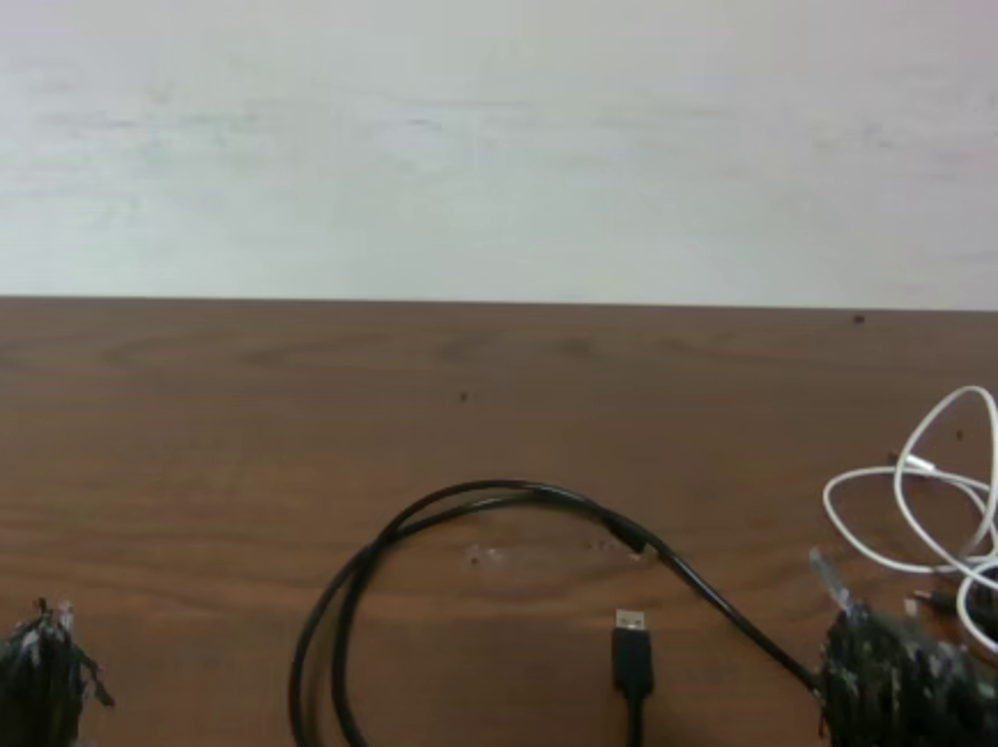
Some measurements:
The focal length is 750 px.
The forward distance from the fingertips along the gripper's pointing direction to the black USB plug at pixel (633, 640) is 17 cm.
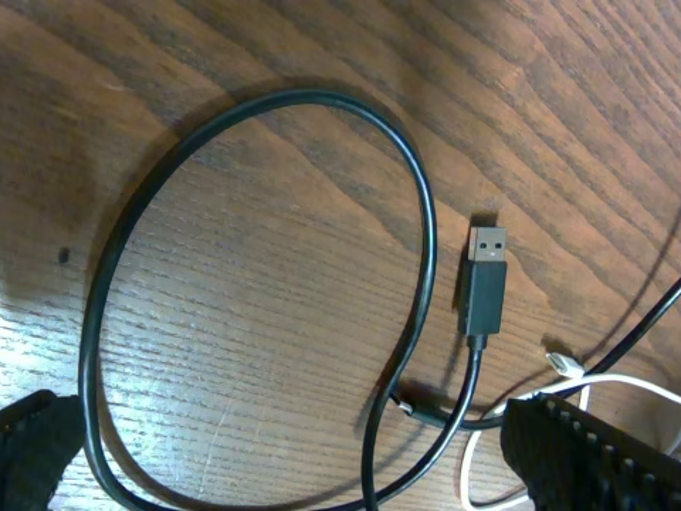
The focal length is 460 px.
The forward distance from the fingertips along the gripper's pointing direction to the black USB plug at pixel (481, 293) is 7 cm.
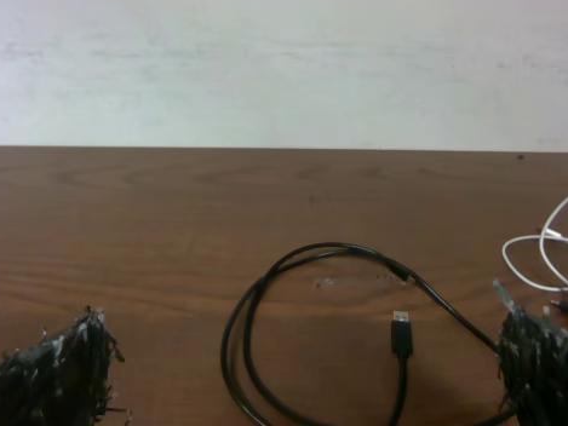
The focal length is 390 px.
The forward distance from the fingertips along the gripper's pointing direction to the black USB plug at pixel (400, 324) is 17 cm.
